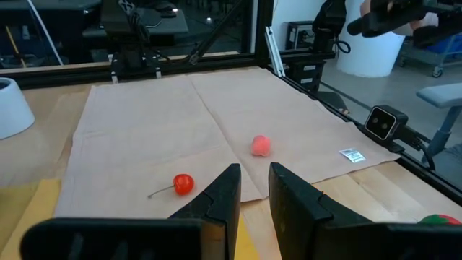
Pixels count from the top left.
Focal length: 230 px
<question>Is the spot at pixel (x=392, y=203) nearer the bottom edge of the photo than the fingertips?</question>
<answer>yes</answer>
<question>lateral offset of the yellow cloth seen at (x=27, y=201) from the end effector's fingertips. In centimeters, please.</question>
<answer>left: 24.9</answer>
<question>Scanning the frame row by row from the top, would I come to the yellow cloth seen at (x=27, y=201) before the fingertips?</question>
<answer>no</answer>
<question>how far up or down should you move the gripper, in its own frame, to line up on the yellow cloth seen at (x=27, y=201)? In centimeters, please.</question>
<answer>down: 11.1</answer>
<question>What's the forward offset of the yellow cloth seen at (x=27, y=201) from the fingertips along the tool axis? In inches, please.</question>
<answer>5.0</answer>
